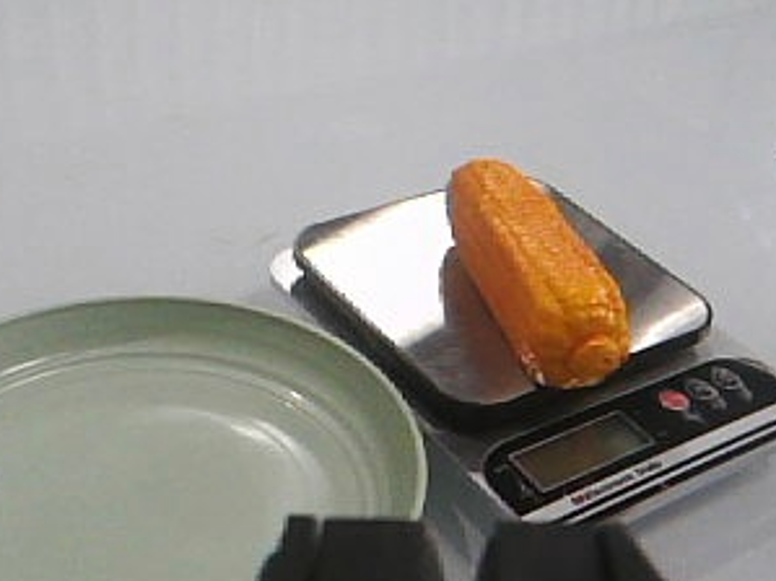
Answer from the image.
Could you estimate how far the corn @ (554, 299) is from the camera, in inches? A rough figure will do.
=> 18 inches.
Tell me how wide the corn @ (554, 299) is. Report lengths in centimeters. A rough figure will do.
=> 4 centimeters.
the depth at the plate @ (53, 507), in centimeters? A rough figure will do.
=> 44 centimeters.
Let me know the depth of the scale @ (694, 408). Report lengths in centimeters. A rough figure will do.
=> 49 centimeters.
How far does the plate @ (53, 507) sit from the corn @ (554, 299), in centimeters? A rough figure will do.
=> 19 centimeters.
